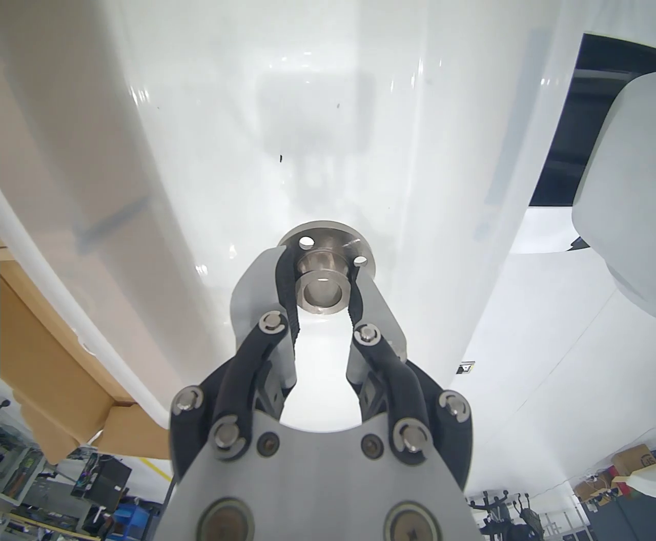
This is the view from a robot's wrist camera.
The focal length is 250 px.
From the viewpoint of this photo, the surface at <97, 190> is 12 centimetres away.
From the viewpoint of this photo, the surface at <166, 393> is 18 centimetres away.
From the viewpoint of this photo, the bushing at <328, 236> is 13 centimetres away.
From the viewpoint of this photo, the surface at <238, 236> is 19 centimetres away.
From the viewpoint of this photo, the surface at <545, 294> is 112 centimetres away.
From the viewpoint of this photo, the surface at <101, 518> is 280 centimetres away.
